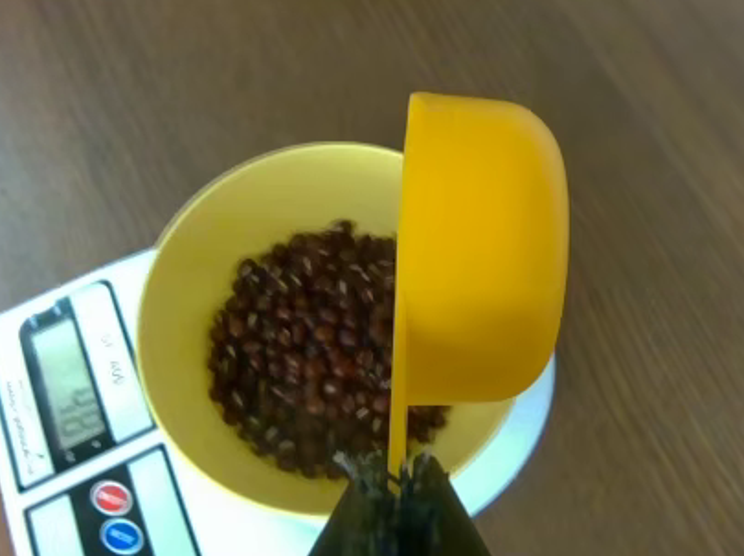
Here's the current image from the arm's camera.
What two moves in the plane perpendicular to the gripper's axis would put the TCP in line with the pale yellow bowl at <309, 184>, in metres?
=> 0.036 m to the left, 0.009 m up.
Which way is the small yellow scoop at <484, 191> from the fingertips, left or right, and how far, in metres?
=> 0.013 m to the right.
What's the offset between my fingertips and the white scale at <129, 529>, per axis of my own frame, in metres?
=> 0.101 m to the left, 0.104 m down, 0.082 m forward.
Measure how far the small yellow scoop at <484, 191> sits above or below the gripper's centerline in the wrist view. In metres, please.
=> 0.040 m up.
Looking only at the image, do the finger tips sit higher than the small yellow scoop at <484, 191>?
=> No.
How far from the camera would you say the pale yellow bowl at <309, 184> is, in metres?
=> About 0.214 m.
